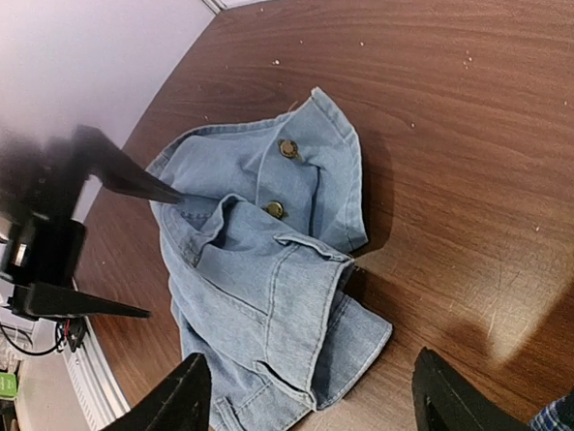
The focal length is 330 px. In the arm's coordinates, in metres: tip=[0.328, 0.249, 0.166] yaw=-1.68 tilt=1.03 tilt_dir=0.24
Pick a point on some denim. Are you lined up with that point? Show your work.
Denim: pixel (259, 304)
Where the gripper would land if it went straight down: (420, 362)
Gap right in the picture ≈ -0.093 m
Gap up in the picture ≈ 0.047 m
Picture right, in the arm's axes = (cos(yaw), sin(yaw)) = (cos(-1.68), sin(-1.68)) = (-0.109, -0.994)
Picture up, in the arm's axes = (-sin(yaw), cos(yaw)) = (0.994, -0.109)
Move = gap right · picture right + gap up · picture up = -0.093 · (-0.109, -0.994) + 0.047 · (0.994, -0.109) = (0.057, 0.087) m
Target = tip + move = (0.328, 0.249) + (0.057, 0.087) = (0.385, 0.336) m
Distance to move = √(0.057² + 0.087²) = 0.104 m
Lined up (within 0.02 m)? 0.104 ≥ 0.02, so no
